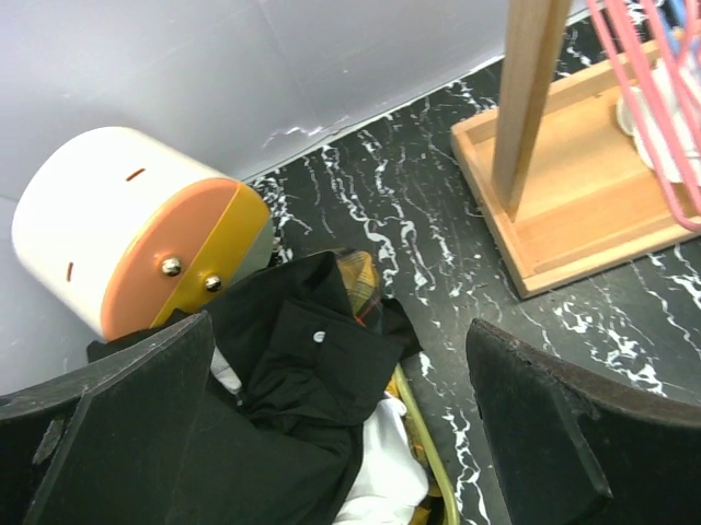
Say which is nearer to the lens: the spot at (395, 282) or the black garment at (296, 383).
=> The black garment at (296, 383) is nearer the lens.
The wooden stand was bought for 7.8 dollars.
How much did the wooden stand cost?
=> The wooden stand cost 7.8 dollars.
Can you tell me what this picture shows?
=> A gripper reaches over a black marbled surface with a heap of clothes, a white container with a colourful striped front, and a wooden rack with pink hangers.
Judge whether the spot at (187, 413) lies more than 53 mm away from the camera. Write 1 for yes and 0 for no.
=> 1
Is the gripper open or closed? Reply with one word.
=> Open
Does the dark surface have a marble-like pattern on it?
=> Yes, it is covered in white marble-like veins.
